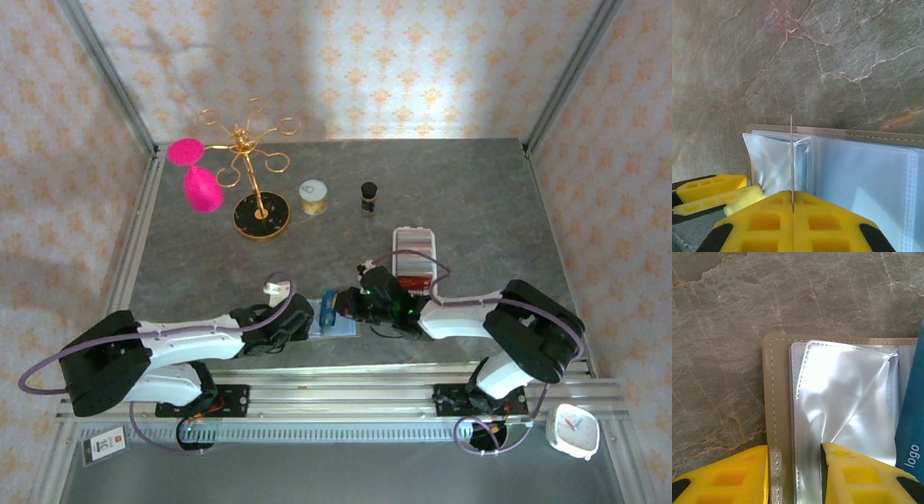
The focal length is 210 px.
the sleeves at (x=861, y=184) camera distance (m) ... 0.106
depth to the credit card at (x=792, y=152) (m) ... 0.136
farther from viewpoint pixel (x=866, y=124) vs pixel (x=705, y=199) ... pixel (x=705, y=199)
depth diff pixel (x=673, y=16) - pixel (x=843, y=54) (m) ... 0.318
depth reading for pixel (x=893, y=200) (m) ... 0.094
